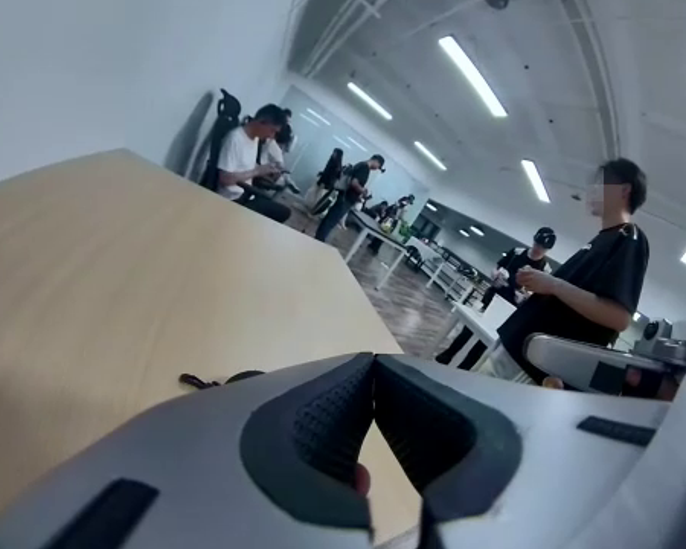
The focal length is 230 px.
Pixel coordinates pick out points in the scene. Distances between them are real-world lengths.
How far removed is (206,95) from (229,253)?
1.313 metres

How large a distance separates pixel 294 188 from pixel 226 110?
212.8cm

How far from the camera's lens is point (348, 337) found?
55.8cm

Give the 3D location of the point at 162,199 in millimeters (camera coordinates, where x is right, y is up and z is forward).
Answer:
(-520, 196, 556)

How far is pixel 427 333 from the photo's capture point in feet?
9.392

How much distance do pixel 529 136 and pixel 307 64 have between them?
4516mm

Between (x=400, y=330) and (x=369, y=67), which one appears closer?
(x=400, y=330)

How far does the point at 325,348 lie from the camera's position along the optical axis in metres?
0.480

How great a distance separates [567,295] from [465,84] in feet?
13.653

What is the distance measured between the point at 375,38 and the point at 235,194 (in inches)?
165.21

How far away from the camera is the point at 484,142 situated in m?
4.003

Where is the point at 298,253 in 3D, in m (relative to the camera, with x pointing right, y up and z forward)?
(-0.161, 0.072, 0.820)

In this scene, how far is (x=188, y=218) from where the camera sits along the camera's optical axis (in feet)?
1.870

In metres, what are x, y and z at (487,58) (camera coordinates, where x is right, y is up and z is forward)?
(1.927, 2.924, 1.955)

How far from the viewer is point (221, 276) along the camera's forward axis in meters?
0.478

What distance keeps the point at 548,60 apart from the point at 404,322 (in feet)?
12.152

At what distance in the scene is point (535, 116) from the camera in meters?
2.317

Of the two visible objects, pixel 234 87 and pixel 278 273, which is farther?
pixel 234 87

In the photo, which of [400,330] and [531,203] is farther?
[531,203]

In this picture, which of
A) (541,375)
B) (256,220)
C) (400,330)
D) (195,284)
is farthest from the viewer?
(400,330)

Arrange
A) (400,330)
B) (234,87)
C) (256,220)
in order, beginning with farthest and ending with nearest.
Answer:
(400,330) → (234,87) → (256,220)

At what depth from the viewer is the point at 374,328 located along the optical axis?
66.1cm

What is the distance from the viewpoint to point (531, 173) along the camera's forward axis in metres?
2.745
